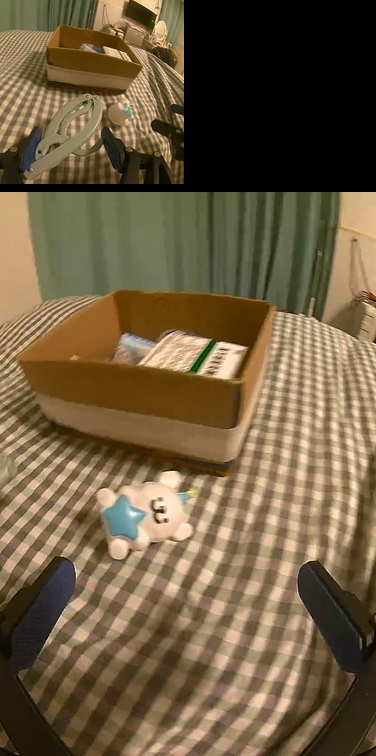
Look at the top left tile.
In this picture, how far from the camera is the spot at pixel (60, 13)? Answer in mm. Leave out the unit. 1597
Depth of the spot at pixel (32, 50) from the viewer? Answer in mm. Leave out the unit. 330
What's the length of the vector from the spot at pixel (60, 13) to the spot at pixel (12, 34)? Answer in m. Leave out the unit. 1.801
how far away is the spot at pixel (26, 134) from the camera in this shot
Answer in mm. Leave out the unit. 121
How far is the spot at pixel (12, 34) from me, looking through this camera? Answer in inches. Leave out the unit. 13.4
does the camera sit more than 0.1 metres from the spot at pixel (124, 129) Yes
